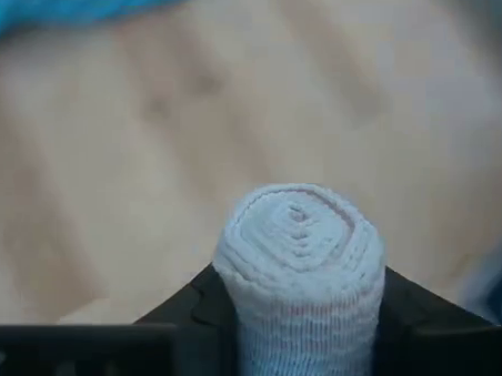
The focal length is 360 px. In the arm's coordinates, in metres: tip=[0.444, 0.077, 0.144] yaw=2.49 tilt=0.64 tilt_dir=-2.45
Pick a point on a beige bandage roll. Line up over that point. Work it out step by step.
Beige bandage roll: pixel (299, 237)
Spot straight below the gripper: (288, 251)
Error right in the picture ~ -0.004 m
Error up in the picture ~ 0.001 m
Picture right, in the arm's axes = (cos(yaw), sin(yaw)) = (cos(2.49), sin(2.49)) = (-0.795, 0.606)
Picture up, in the arm's axes = (-sin(yaw), cos(yaw)) = (-0.606, -0.795)
Move = error right * picture right + error up * picture up = -0.004 * (-0.795, 0.606) + 0.001 * (-0.606, -0.795) = (0.003, -0.003) m
Target = tip + move = (0.444, 0.077) + (0.003, -0.003) = (0.447, 0.074) m
Distance to move = sqrt(0.003**2 + (-0.003)**2) = 0.004 m
Lined up already (within 0.02 m)? 0.004 < 0.02, so yes
